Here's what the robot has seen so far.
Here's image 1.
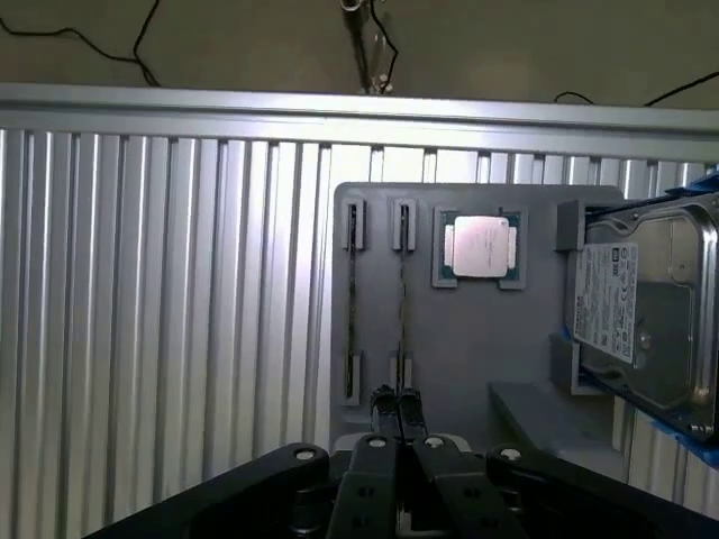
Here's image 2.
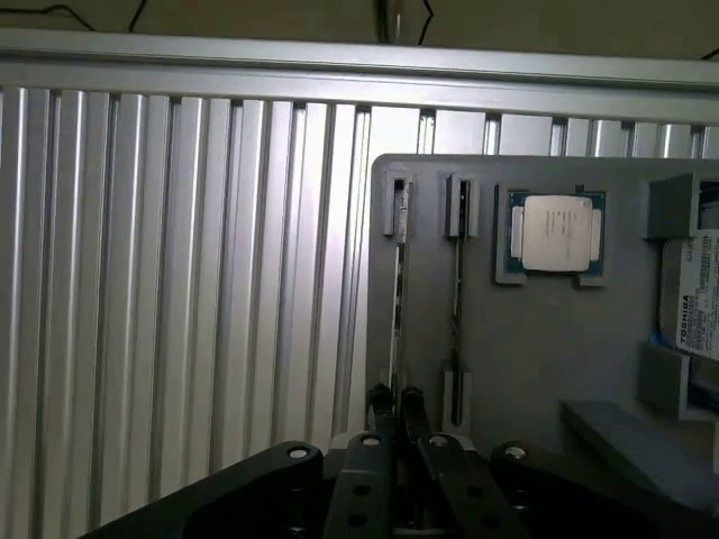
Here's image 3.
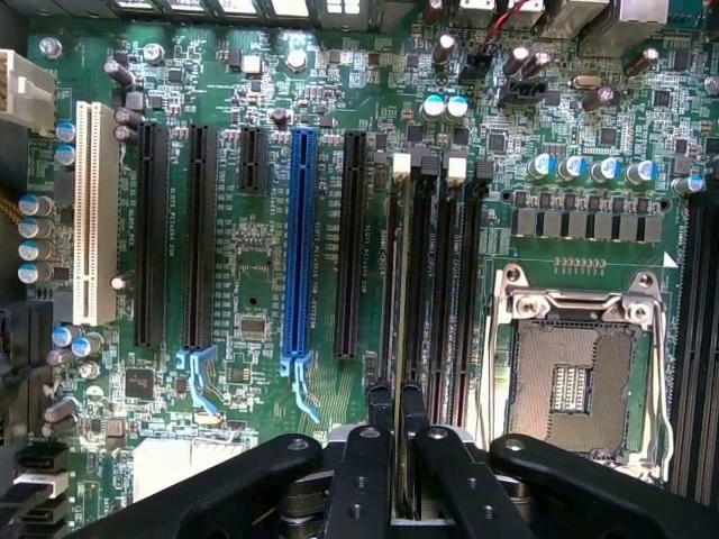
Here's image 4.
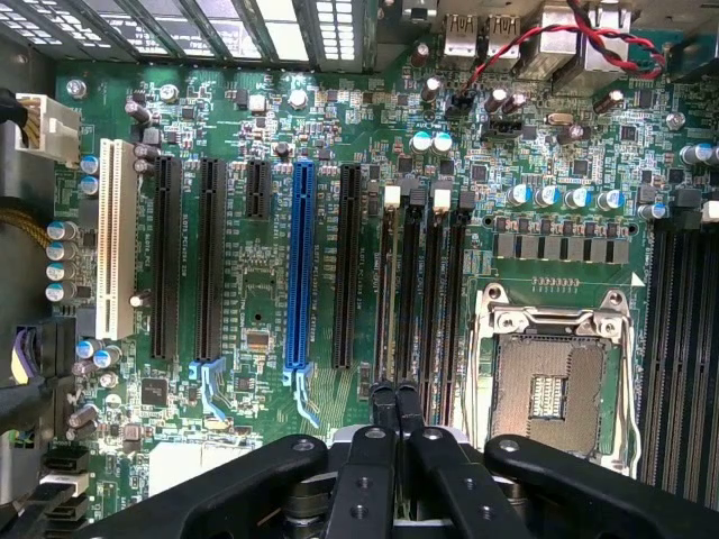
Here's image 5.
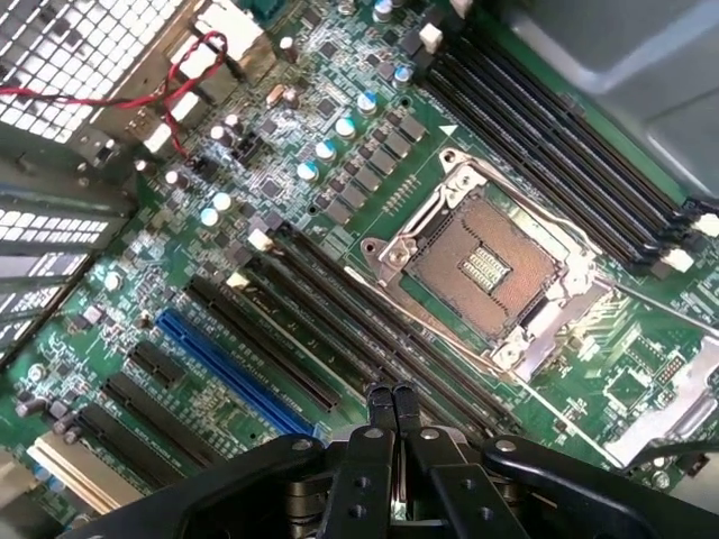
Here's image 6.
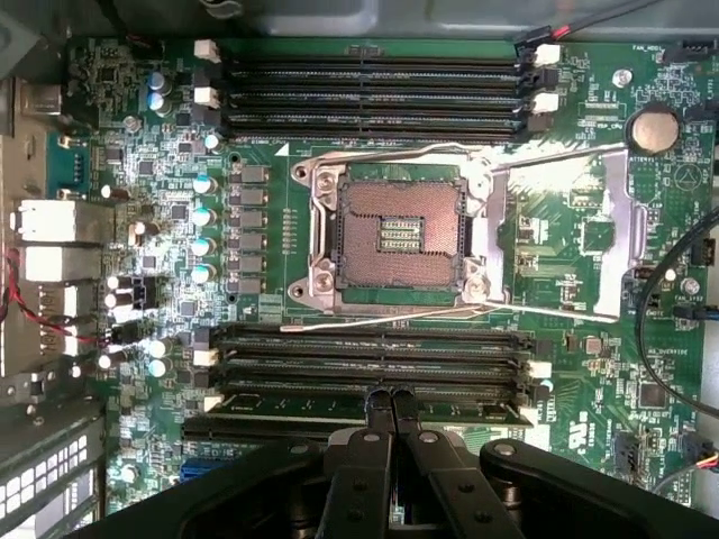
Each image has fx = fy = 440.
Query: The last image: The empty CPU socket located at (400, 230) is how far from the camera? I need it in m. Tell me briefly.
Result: Approximately 0.205 m.
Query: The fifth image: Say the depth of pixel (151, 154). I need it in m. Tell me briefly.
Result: 0.206 m or so.
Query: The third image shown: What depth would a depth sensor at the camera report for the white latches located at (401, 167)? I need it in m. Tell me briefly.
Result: Roughly 0.162 m from the viewpoint.
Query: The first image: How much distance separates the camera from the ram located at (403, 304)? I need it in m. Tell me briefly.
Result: Depth: 0.320 m.
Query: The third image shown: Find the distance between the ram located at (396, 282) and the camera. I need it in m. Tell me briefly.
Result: About 0.182 m.
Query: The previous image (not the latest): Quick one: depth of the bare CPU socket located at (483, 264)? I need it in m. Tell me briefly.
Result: About 0.208 m.
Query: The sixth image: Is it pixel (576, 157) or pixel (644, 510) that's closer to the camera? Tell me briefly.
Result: Pixel (644, 510) sits closer.
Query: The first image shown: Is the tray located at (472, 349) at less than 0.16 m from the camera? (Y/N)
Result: N
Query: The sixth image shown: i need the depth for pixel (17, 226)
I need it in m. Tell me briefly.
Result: Somewhere near 0.181 m.
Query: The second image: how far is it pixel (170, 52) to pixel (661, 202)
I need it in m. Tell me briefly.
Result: It's about 0.304 m.
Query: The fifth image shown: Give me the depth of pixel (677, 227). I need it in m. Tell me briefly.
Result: That's 0.195 m.
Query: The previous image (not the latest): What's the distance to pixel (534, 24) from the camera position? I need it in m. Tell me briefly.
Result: Estimated at 0.196 m.
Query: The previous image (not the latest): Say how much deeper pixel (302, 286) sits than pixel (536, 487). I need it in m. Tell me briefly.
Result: Roughly 0.114 m farther from the camera.
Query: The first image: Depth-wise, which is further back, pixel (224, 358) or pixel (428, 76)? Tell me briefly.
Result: The more distant is pixel (428, 76).
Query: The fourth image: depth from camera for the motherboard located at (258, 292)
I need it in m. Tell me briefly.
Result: Roughly 0.202 m from the viewpoint.
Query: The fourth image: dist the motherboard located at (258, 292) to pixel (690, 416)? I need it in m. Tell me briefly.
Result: Close to 0.206 m.
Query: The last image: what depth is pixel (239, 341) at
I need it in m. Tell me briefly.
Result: I'd say 0.208 m.
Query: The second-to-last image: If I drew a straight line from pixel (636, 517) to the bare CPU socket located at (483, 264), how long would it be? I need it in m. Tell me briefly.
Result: Somewhere around 0.141 m.
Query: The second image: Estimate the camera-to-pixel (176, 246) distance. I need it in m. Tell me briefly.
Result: 0.281 m.
